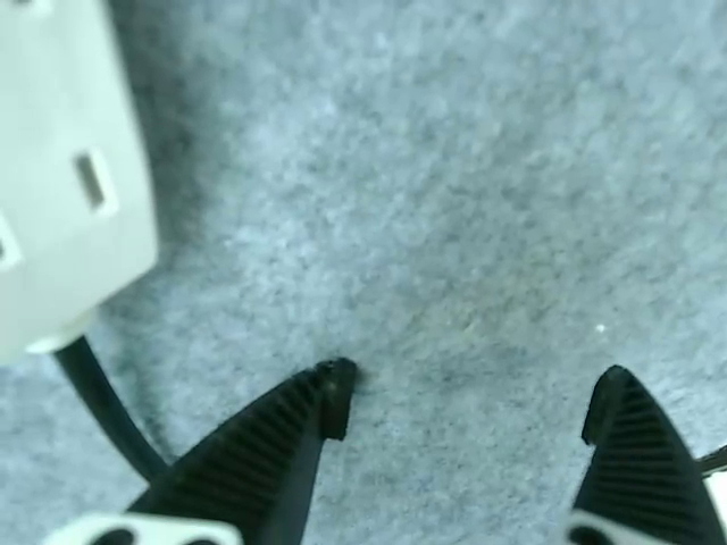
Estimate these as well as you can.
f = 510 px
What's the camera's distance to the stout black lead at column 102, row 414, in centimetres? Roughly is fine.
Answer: 9
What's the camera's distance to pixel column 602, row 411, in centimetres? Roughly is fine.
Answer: 10
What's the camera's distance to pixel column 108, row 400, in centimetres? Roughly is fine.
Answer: 9
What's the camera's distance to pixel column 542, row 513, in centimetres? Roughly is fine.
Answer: 17
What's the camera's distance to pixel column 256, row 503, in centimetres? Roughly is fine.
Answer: 8
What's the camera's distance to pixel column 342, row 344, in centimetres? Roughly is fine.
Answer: 10
